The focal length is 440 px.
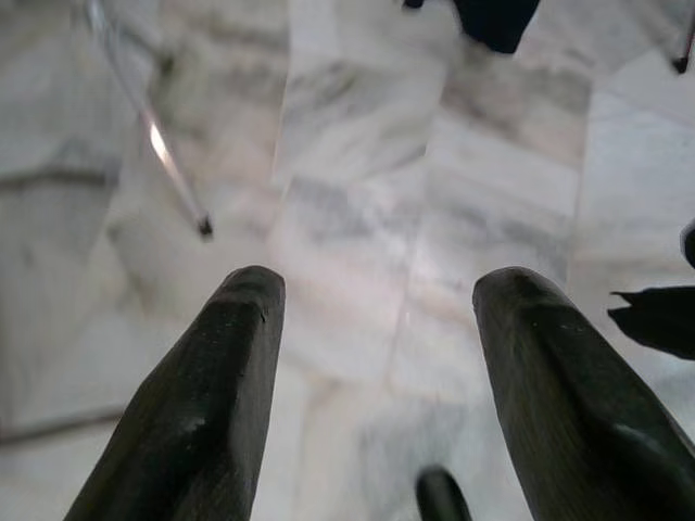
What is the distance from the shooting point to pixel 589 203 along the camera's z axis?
32.59 inches

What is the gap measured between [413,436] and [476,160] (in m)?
0.515

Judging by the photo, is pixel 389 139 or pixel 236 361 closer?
pixel 236 361

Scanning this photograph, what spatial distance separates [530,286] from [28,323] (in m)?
0.954

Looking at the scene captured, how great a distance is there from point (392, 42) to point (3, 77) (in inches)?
31.65

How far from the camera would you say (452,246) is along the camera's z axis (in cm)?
79.4

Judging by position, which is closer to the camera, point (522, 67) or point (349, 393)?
point (349, 393)

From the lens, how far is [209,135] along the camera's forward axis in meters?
0.857

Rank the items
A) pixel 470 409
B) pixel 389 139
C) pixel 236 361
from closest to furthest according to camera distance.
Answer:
pixel 236 361 < pixel 470 409 < pixel 389 139

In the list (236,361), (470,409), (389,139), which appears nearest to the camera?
(236,361)

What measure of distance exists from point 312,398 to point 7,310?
59.2 cm

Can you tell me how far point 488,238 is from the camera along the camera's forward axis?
802mm

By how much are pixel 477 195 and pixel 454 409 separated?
15.23 inches

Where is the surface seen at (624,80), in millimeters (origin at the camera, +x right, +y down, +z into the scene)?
(560, -372, 907)

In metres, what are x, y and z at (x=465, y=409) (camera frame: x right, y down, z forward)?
(0.175, 0.231, 0.688)

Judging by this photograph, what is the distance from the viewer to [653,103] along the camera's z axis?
0.890 metres

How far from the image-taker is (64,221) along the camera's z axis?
82.6 cm

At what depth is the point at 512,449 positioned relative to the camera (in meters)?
0.080

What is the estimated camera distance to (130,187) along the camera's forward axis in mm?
835

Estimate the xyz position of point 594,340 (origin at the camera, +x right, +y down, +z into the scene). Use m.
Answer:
(0.036, 0.012, 0.066)

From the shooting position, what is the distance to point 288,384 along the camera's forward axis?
0.700 meters

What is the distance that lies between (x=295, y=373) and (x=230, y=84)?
1.946 ft

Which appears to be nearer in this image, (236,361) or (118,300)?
(236,361)
